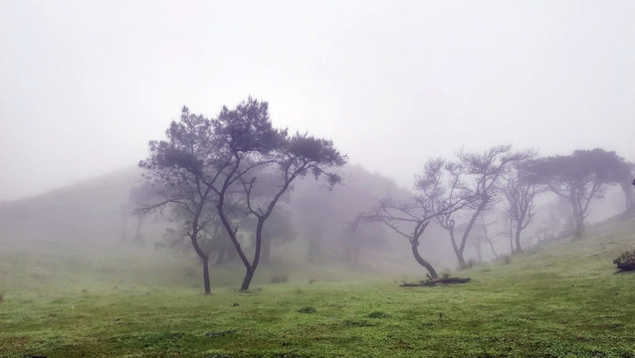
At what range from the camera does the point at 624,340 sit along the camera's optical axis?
23.7 ft

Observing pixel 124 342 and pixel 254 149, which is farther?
pixel 254 149

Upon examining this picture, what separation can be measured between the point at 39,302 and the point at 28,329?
30.1 feet

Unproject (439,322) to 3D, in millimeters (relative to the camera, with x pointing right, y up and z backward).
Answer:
(3549, -4187, -10031)

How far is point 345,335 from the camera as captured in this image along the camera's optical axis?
364 inches

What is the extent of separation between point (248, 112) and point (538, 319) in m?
23.9

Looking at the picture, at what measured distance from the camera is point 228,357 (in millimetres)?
7777

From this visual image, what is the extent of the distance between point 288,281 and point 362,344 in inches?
1246

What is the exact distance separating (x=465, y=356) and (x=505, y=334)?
2.05 metres

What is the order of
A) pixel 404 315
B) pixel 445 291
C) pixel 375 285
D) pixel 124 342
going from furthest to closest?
pixel 375 285
pixel 445 291
pixel 404 315
pixel 124 342

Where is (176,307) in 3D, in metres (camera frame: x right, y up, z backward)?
(-6.71, -6.14, -16.42)

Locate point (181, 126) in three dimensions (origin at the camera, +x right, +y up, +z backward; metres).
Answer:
(-12.31, 4.74, -31.23)

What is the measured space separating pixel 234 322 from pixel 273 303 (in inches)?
189

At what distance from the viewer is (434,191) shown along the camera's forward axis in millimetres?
46500

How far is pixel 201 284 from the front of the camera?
117 feet

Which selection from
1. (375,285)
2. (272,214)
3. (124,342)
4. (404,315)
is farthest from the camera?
(272,214)

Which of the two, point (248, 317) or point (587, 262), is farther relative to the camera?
point (587, 262)

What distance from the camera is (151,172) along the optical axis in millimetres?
34406

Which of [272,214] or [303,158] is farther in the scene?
[272,214]

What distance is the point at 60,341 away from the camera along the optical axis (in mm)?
9812

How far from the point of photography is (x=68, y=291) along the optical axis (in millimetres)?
25875

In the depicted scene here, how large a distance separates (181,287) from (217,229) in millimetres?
12061

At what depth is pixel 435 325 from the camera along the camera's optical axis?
31.9 feet
